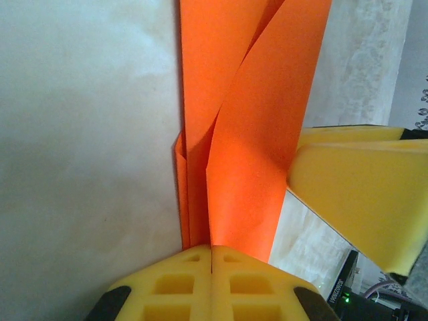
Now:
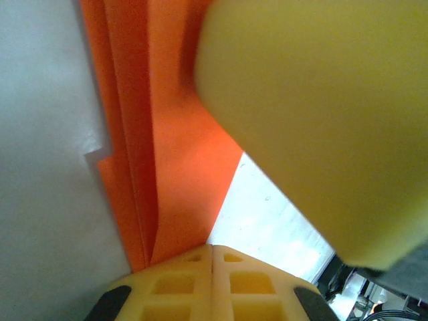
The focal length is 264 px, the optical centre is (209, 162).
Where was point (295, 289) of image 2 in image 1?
on the gripper
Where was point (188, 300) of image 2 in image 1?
on the gripper
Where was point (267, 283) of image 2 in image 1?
on the gripper
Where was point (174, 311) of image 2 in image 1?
on the gripper
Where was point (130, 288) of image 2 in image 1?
on the gripper
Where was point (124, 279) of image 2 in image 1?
on the gripper
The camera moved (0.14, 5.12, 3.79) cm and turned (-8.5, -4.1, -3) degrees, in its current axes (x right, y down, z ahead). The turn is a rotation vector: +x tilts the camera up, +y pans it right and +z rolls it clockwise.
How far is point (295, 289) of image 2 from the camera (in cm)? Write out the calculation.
Same point in image 1: it moves with the camera, so can't triangulate
Depth by eye ≈ 6.3 cm
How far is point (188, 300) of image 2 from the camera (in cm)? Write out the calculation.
Same point in image 1: it moves with the camera, so can't triangulate
Depth by eye ≈ 6.0 cm
